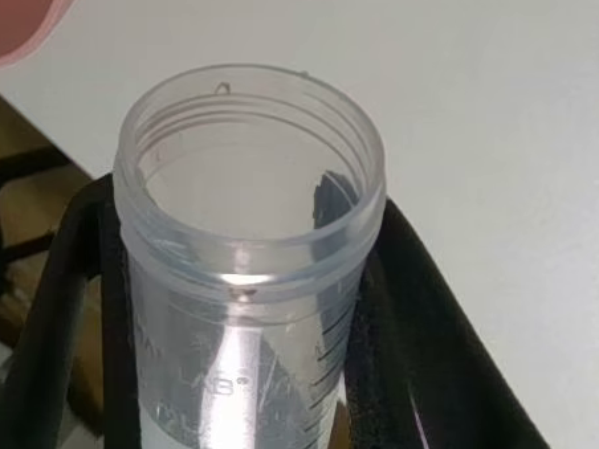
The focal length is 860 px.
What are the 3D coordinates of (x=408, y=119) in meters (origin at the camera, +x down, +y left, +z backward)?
(-0.034, -0.034, -0.287)

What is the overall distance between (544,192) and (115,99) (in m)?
0.173

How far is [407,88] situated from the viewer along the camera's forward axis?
27.8 centimetres

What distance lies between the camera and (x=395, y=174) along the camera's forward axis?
0.305 m

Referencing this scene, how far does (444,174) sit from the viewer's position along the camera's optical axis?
0.294m

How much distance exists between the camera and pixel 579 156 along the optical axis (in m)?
0.266

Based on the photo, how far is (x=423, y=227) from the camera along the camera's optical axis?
0.315 metres

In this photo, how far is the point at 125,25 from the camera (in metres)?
0.321

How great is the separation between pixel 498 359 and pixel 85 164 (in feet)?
0.656

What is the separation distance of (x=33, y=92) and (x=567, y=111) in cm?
23.0

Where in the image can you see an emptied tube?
(243,347)

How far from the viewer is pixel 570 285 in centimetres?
30.1

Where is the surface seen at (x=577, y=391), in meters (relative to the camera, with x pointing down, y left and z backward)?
(0.062, -0.100, -0.334)

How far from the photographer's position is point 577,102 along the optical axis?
0.253 m
